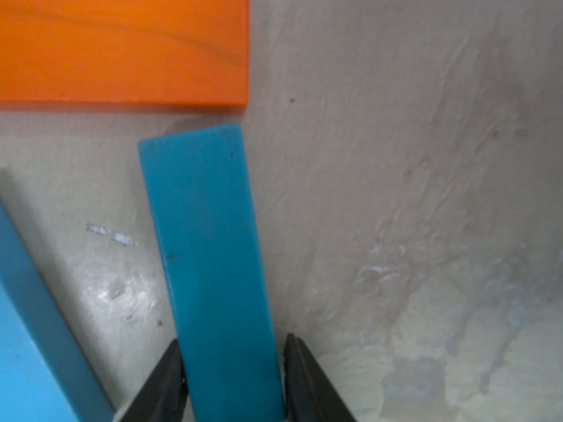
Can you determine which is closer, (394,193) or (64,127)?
(64,127)

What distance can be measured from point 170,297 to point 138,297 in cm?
2.4

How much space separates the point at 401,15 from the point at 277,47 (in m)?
0.04

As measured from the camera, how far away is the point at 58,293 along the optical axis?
0.08m

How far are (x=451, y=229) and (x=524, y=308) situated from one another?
4.3 cm

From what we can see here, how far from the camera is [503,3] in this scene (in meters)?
0.10

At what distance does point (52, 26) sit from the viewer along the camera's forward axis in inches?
2.49

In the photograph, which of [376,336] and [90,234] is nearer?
[90,234]

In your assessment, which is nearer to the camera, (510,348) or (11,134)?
(11,134)

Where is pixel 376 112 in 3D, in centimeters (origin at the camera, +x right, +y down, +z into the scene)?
(3.1, -3.1, 9.8)

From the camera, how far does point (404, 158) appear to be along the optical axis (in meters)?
0.10

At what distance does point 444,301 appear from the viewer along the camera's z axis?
11.3 centimetres

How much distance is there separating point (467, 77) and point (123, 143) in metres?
0.12

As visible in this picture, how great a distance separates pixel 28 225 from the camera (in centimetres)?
7.9

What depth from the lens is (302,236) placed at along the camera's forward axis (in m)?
0.10

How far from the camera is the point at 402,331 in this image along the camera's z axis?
11.1 cm

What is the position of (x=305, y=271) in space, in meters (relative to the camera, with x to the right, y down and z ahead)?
(0.008, 0.020, 0.100)

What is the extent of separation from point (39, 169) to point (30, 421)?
0.07 m

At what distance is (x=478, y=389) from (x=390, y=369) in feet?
0.12

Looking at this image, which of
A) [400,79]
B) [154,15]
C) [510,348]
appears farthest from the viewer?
[510,348]

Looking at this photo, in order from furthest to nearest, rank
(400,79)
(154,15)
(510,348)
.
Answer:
(510,348)
(400,79)
(154,15)

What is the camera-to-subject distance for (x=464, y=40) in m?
0.10

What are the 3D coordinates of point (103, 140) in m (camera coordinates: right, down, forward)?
(-0.060, -0.022, 0.081)
